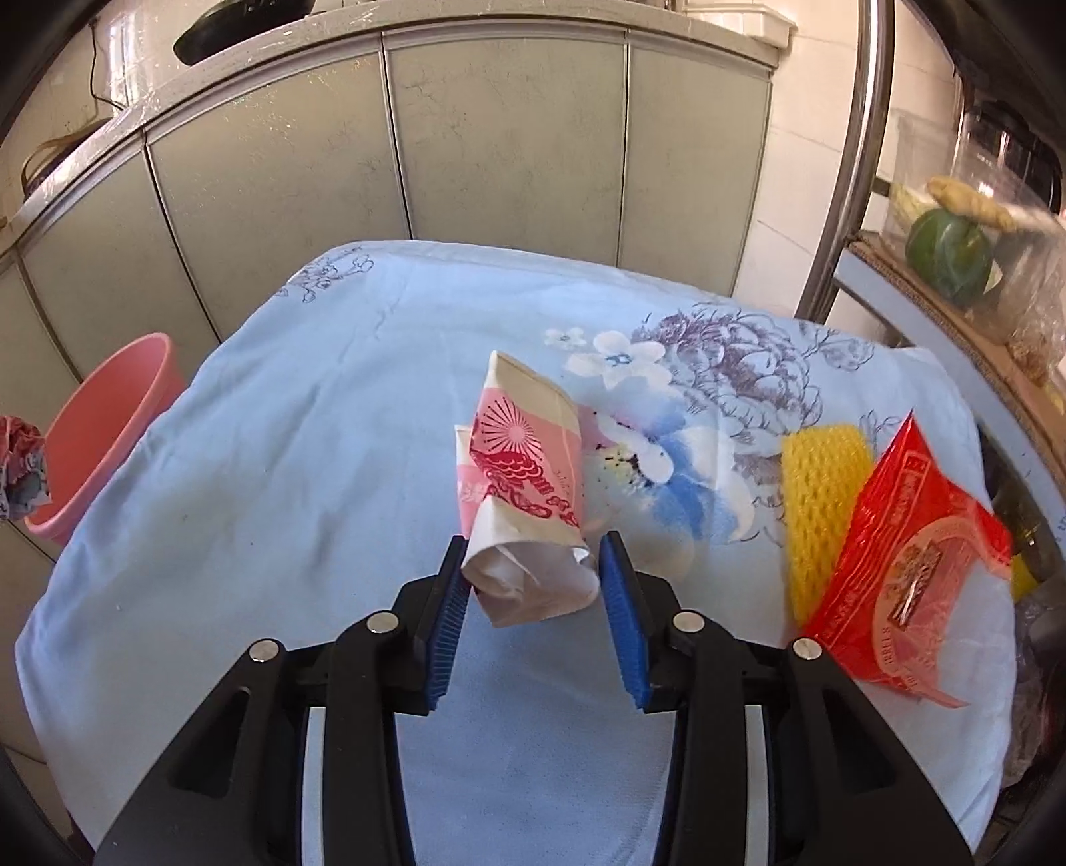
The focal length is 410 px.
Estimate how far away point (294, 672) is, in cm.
6.4
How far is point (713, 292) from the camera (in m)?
0.946
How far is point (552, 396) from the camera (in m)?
0.157
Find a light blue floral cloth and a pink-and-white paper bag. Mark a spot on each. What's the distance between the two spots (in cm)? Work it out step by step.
Light blue floral cloth: pixel (290, 491), depth ~ 15.9 cm
Pink-and-white paper bag: pixel (527, 566), depth ~ 11.0 cm
Gap across the image ~ 10.7 cm
Depth gap = 15.9 - 11.0 = 4.9 cm
Distance = sqrt(gap across the image**2 + depth gap**2) = sqrt(10.7**2 + 4.9**2) = 11.8 cm
